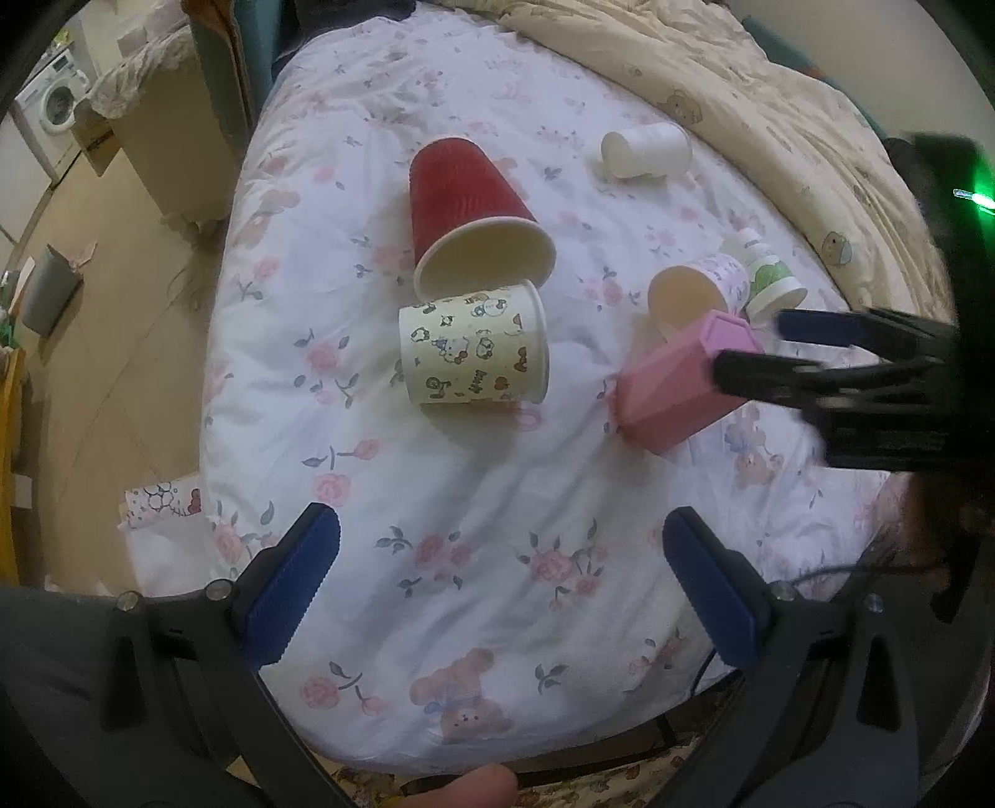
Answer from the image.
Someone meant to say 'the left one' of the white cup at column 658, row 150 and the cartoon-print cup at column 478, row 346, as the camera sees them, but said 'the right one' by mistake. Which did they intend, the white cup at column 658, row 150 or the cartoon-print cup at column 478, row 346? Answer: the cartoon-print cup
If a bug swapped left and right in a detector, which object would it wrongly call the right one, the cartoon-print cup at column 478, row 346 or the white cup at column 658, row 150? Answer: the cartoon-print cup
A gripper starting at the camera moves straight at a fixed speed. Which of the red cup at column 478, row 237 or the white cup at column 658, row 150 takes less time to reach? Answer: the red cup
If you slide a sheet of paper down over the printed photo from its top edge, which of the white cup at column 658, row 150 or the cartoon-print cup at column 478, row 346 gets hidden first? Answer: the white cup
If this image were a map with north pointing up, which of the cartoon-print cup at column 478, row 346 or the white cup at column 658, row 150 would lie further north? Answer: the white cup
